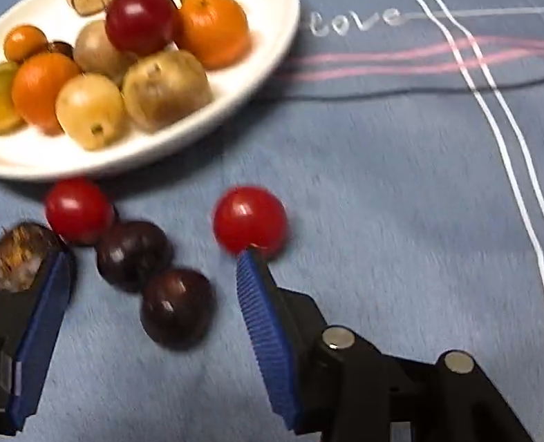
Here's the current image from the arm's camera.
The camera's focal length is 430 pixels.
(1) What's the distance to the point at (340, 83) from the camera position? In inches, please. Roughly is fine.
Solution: 9 in
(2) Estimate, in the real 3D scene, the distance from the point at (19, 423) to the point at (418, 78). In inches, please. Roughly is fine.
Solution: 9 in
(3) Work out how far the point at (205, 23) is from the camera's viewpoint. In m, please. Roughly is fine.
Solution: 0.21 m
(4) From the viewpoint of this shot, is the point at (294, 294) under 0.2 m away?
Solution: yes
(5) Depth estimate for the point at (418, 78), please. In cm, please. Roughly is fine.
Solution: 22 cm
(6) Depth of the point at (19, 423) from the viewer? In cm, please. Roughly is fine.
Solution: 6 cm
